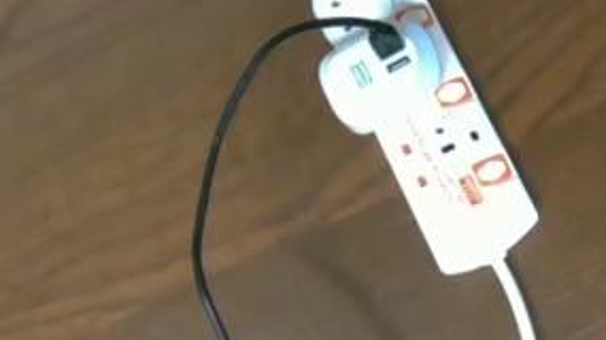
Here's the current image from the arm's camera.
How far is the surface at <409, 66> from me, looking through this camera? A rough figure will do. 41 centimeters
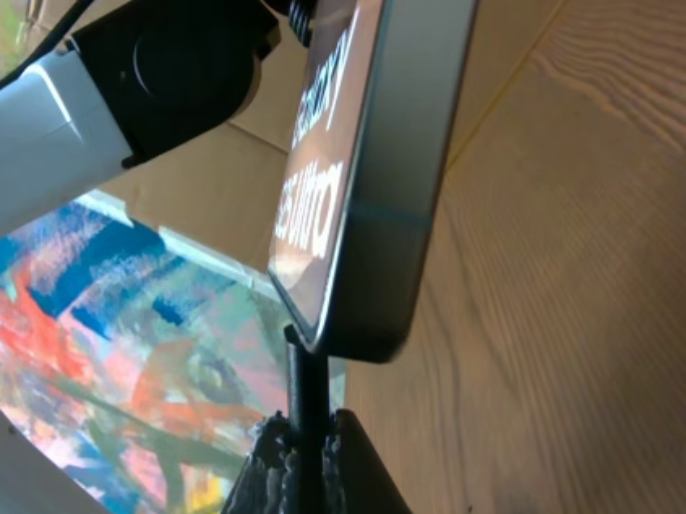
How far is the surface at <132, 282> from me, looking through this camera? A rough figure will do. 89 centimeters
